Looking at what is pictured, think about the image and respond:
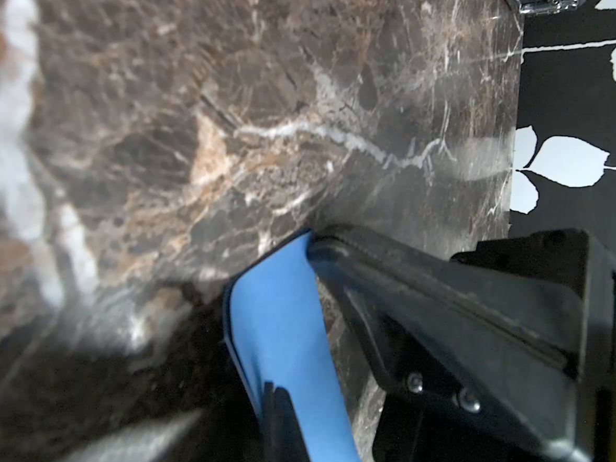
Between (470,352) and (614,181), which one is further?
(614,181)

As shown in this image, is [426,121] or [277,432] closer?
[277,432]

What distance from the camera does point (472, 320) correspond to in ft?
0.33

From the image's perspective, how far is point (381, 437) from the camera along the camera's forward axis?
138 millimetres

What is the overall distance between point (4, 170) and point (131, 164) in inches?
0.78

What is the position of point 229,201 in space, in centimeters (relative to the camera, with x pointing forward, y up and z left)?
(8.4, 0.7, 2.0)

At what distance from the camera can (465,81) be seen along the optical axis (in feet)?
0.89

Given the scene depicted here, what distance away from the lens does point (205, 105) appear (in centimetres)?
7.4

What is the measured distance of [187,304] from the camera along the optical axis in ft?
0.26

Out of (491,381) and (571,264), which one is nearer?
(491,381)

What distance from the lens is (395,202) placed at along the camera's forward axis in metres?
0.18

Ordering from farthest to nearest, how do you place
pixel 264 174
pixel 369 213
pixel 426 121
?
1. pixel 426 121
2. pixel 369 213
3. pixel 264 174

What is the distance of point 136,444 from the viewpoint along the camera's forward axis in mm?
72

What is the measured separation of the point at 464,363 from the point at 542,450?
0.03m

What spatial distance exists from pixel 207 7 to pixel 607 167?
2.308 ft

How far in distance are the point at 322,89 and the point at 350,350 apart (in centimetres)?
9.9

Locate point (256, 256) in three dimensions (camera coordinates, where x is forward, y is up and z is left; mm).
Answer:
(96, -6, 15)

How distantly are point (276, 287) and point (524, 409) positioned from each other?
66 millimetres

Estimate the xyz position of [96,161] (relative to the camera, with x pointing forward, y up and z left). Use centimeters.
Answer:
(5.6, 1.1, 3.7)

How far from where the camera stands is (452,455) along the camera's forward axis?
0.412 ft

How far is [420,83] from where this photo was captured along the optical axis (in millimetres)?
189

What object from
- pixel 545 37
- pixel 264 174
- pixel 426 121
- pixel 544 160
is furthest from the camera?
pixel 544 160

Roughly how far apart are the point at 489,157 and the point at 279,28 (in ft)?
1.18
